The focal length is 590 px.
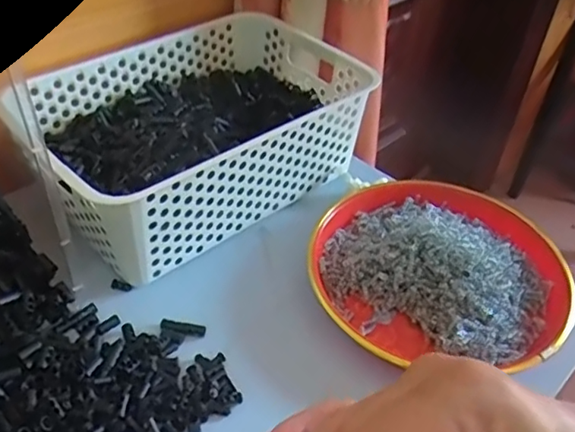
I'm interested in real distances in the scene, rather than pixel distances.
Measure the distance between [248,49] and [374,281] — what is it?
325mm

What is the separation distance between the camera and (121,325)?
0.47m

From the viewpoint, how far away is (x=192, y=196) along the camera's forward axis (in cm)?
47.1

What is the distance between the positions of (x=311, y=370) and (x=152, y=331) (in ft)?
0.43

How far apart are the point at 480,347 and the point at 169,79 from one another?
0.41 meters

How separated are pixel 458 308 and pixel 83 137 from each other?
0.37 meters

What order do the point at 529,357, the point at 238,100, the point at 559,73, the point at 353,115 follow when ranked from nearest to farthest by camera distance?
1. the point at 529,357
2. the point at 353,115
3. the point at 238,100
4. the point at 559,73

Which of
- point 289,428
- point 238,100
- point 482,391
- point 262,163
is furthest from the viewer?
point 238,100

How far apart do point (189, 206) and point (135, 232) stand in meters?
0.05

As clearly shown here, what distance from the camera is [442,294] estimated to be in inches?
19.08

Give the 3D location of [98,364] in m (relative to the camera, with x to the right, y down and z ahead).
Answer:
(-0.138, 0.109, 0.431)

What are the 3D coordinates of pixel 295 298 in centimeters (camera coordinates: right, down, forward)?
(0.6, 7.0, 49.7)

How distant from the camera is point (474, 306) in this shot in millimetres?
476

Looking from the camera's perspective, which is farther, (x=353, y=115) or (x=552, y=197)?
(x=552, y=197)

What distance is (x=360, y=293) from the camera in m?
0.50

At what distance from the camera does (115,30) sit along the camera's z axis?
62.7 cm

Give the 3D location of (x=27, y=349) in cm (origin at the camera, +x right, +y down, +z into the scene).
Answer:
(-19.2, 9.8, 43.5)

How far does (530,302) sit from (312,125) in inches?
9.57

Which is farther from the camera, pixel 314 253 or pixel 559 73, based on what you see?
pixel 559 73

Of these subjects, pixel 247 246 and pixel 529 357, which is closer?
pixel 529 357

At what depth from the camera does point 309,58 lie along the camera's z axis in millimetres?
635

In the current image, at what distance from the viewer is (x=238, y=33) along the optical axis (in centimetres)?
66.7

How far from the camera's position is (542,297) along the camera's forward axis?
507 millimetres
